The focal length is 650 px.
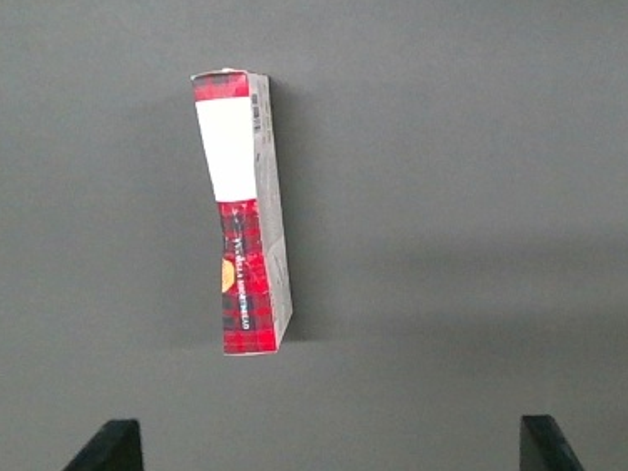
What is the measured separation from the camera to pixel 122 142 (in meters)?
0.537

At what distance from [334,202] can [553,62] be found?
0.207 metres

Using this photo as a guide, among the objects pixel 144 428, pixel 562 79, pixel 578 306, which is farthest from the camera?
pixel 144 428

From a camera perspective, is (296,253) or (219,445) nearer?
(296,253)

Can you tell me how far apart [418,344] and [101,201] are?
0.292m

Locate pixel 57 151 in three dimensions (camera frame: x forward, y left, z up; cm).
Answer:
(54.3, 20.6, 6.9)

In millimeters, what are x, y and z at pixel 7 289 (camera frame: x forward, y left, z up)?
(574, 258, -46)

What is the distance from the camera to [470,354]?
1.818 ft

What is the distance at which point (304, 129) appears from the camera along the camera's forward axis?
520 mm

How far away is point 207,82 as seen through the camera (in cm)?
46.9

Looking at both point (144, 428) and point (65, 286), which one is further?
point (144, 428)

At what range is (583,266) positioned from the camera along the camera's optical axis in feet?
1.726

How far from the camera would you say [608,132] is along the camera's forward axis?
49.9 cm

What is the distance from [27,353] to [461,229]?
0.388 m

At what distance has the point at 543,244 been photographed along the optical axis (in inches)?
20.69

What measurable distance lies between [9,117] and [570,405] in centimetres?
53.6

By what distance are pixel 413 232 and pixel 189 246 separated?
18.7 cm

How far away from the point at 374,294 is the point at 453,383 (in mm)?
107

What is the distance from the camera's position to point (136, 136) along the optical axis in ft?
1.753

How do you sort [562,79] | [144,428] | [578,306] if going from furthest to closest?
[144,428], [578,306], [562,79]

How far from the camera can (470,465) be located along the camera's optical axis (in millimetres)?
579

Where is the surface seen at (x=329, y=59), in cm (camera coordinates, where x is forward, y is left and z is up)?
(50.6, -1.3, 13.9)
